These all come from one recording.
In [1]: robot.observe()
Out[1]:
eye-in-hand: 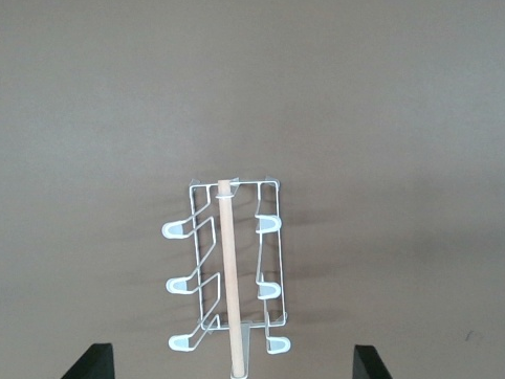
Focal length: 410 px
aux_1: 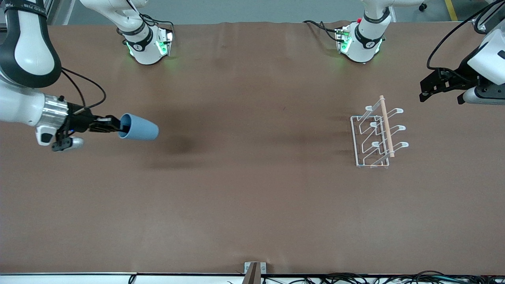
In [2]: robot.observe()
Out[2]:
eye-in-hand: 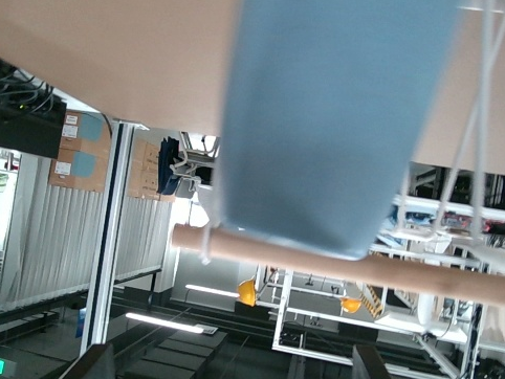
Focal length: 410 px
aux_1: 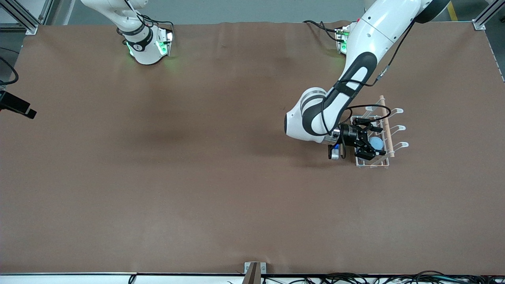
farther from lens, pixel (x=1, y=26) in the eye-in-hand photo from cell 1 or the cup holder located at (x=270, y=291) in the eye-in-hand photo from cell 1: pixel (x=1, y=26) in the eye-in-hand photo from cell 1
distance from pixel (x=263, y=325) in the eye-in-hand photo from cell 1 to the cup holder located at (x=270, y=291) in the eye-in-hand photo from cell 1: 187 mm
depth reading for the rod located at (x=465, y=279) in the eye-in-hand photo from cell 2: 167 mm
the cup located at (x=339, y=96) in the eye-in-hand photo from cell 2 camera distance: 121 mm
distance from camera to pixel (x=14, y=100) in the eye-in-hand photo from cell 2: 704 mm
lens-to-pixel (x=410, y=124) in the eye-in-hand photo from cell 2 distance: 123 mm
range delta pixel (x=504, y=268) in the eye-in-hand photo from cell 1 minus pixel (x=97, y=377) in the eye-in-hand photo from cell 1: 486 mm
